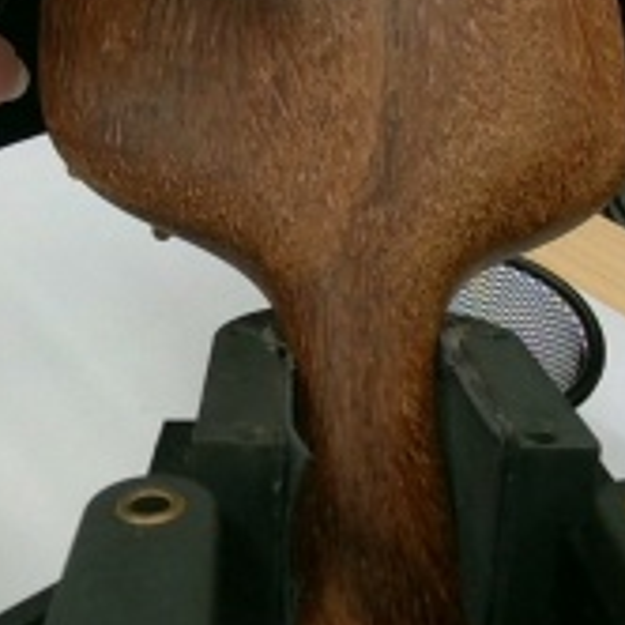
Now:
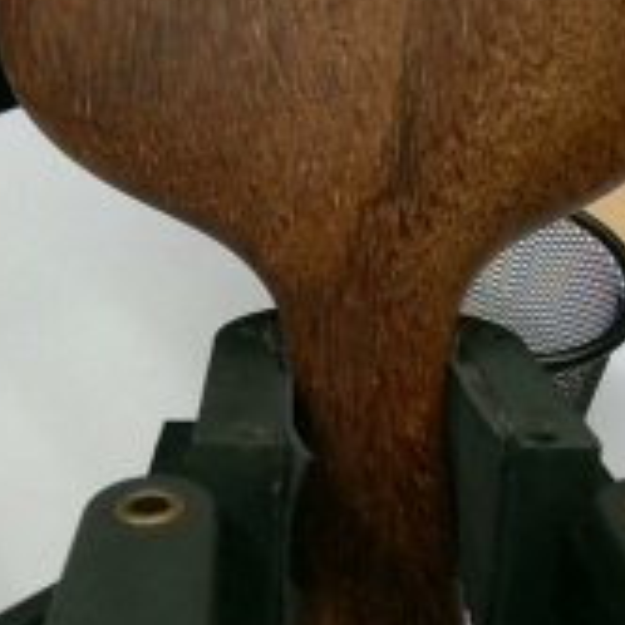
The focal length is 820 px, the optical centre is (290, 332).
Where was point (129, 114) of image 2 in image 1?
moved
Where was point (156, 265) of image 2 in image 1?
[148, 303]
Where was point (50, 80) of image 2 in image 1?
moved
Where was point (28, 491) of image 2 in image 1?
[21, 524]
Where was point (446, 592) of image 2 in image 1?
on the gripper
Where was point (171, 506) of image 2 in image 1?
on the gripper
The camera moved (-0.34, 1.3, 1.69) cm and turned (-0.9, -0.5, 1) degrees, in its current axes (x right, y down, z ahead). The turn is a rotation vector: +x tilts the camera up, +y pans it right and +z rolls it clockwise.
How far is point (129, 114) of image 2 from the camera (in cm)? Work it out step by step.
Same point in image 1: it moved, so can't triangulate
Depth by eye ~ 8.6 cm
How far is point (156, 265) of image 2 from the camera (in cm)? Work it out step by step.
Same point in image 1: (148, 303)
Lens distortion: small
Without the rotation = (148, 303) rotated by (0.9, 0.5, -1) degrees = (155, 293)
Disparity in y = 293 - 265 = 28 px
Pixels from centre = 293 - 332 = -39 px
Depth = (focal length * move down - pixels from centre * move ahead) / disparity = (820 * 1.3 - (-39) * 1.69) / 28 = (1066 - (-65.91)) / 28 = 1131.91 / 28 = 40.4 cm
